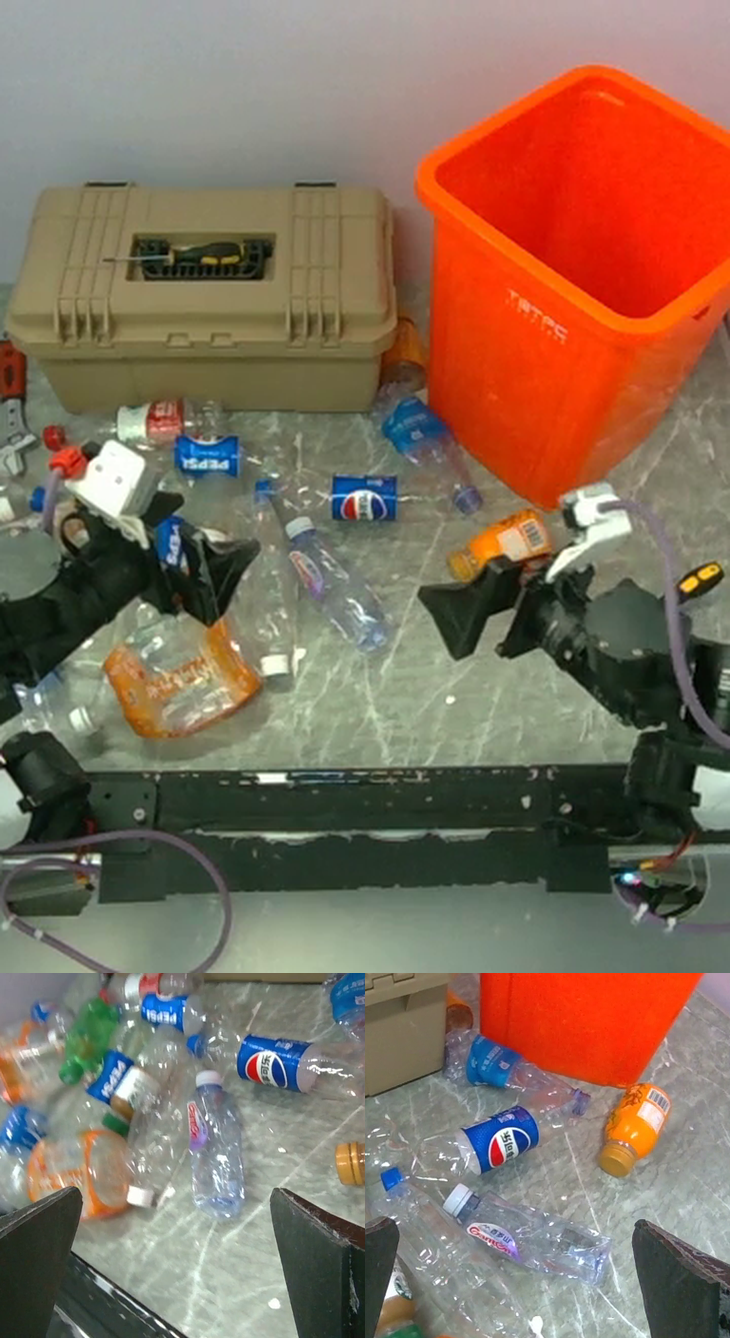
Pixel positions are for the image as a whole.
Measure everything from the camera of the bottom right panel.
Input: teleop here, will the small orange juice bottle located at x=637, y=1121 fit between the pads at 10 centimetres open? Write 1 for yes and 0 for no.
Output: 1
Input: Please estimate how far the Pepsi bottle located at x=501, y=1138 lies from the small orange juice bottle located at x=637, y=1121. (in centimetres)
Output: 16.3 centimetres
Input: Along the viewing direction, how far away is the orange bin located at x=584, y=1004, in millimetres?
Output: 473 millimetres
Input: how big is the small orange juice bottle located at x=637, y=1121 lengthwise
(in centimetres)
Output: 12.2 centimetres
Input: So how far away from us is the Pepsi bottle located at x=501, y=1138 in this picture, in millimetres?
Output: 440 millimetres
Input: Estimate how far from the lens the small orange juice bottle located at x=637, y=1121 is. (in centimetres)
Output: 48.1 centimetres
